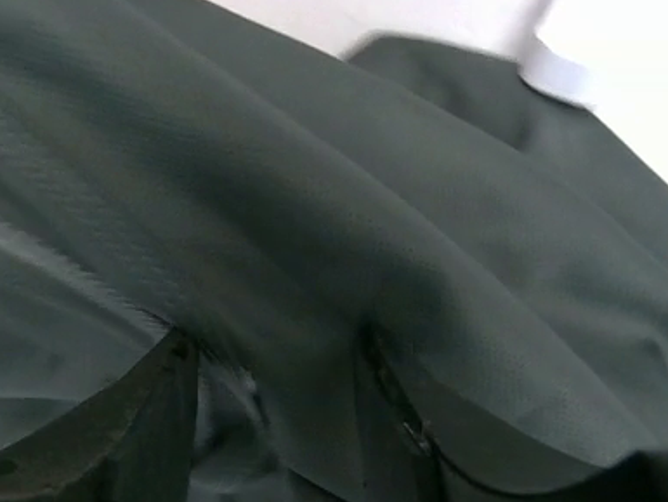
Q: Find the real distance, not the image one, between the point at x=620, y=395 and the point at x=521, y=363. Round it.
A: 6 centimeters
Q: how far away is the point at x=620, y=395 from the camera in this shot
Round it.
A: 20 centimeters
Q: Could you check which is nearer to the camera, the point at x=538, y=138 or the point at x=103, y=247?
A: the point at x=103, y=247
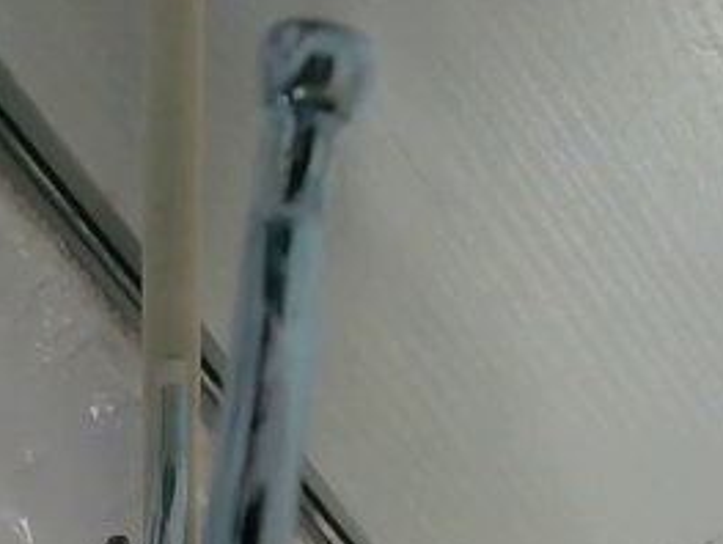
Q: Find the real distance, not the image one, between the point at x=100, y=482 and the point at x=298, y=451. Round it.
A: 6 centimeters
Q: how far away is the point at x=100, y=482 from the camera in this shot
Round it.
A: 27 centimeters
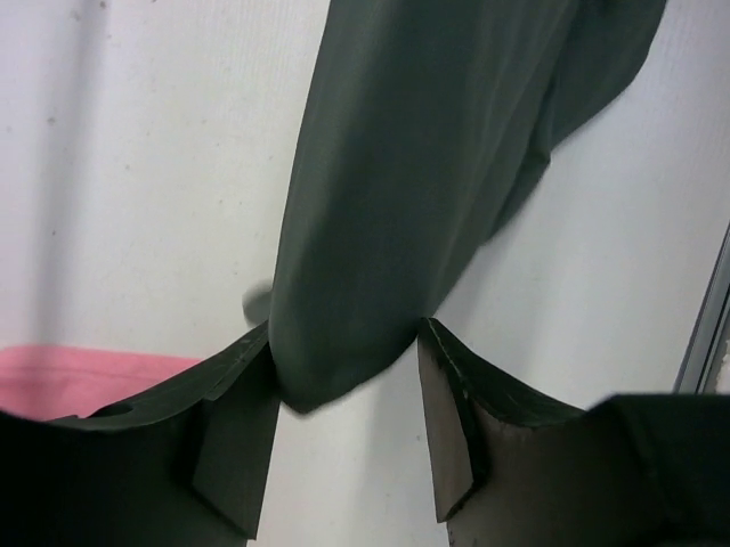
Q: Find the real distance, not the image one, between the point at x=392, y=401 and the point at x=293, y=427. Round it.
A: 9 centimeters
Q: how far away is the point at x=246, y=286 from the camera in this shot
Round it.
A: 37 centimeters
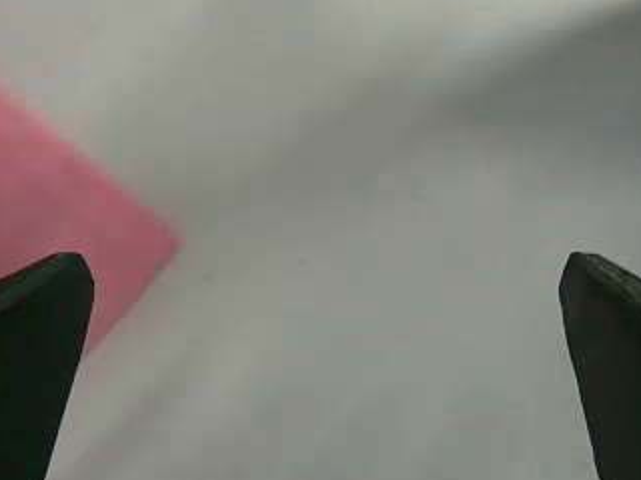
Q: Find the real distance, not the image one, between the point at x=381, y=289 and the point at x=631, y=321. Round it.
A: 25 centimeters
Q: how far away is the point at x=55, y=5 from the camera in this shot
Round it.
A: 39 centimeters
